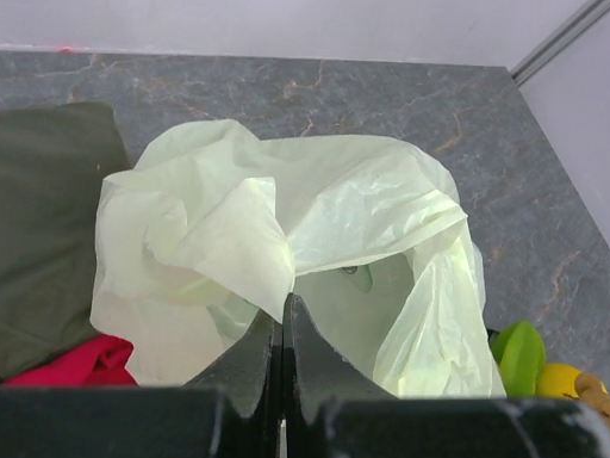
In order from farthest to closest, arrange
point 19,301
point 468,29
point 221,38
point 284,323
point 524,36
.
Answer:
point 524,36 → point 468,29 → point 221,38 → point 19,301 → point 284,323

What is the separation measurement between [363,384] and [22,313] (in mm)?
333

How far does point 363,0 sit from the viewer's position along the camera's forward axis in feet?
1.976

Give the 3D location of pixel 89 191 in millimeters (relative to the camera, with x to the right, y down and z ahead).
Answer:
(-192, -34, 411)

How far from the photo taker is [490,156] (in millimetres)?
747

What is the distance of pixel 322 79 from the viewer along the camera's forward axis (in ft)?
2.150

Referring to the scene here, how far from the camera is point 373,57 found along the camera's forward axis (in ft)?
2.365

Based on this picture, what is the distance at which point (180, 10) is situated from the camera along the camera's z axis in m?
0.514

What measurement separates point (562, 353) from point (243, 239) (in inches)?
24.61

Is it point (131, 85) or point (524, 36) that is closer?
point (131, 85)

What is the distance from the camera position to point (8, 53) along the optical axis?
0.467 metres

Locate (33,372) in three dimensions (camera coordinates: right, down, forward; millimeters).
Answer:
(-193, 102, 320)

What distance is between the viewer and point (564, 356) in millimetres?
626

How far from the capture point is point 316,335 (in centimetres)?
11.0

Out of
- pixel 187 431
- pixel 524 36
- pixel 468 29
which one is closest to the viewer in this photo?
pixel 187 431

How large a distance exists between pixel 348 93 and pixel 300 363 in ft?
2.021

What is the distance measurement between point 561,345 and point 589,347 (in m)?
0.055

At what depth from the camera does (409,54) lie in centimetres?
74.5

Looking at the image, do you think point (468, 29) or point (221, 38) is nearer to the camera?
point (221, 38)

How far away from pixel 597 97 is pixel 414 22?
1.226 ft

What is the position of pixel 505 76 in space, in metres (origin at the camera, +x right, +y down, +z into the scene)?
(0.368, -0.279, 0.877)

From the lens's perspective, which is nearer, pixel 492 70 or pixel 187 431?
pixel 187 431

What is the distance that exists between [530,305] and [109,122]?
0.571m
